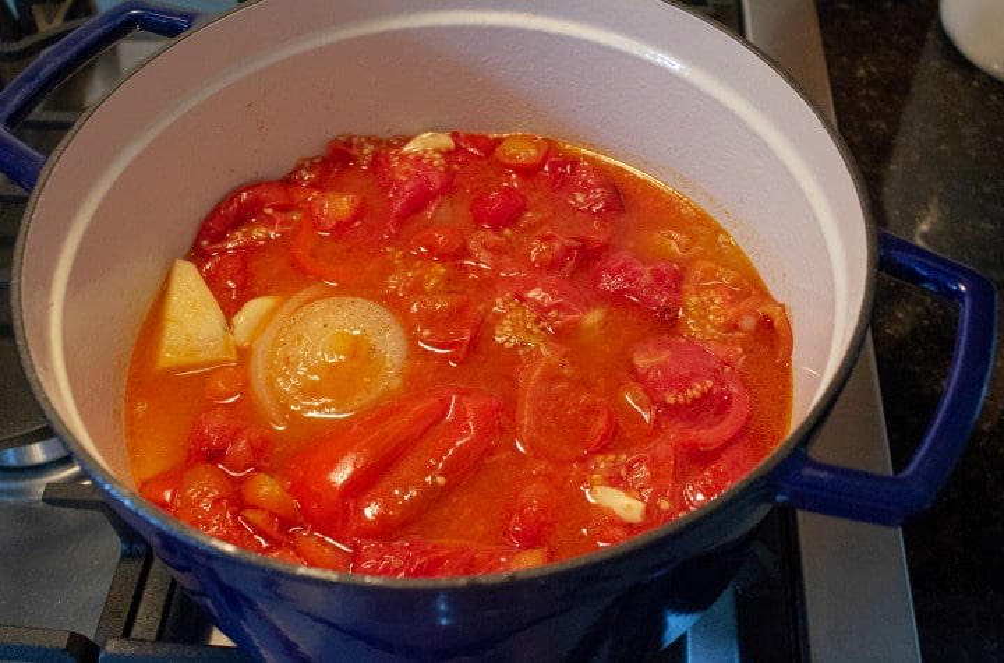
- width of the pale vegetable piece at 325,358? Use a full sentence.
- The true width of the pale vegetable piece at 325,358 is 5.9 centimetres.
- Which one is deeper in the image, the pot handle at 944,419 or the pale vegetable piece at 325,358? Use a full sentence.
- Depth comparison of the pale vegetable piece at 325,358 and the pot handle at 944,419: the farther is the pale vegetable piece.
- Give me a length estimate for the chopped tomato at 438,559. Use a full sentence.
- The length of the chopped tomato at 438,559 is about 6.3 centimetres.
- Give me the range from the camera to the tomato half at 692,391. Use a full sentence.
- In camera coordinates, the tomato half at 692,391 has a depth of 53.8 centimetres.
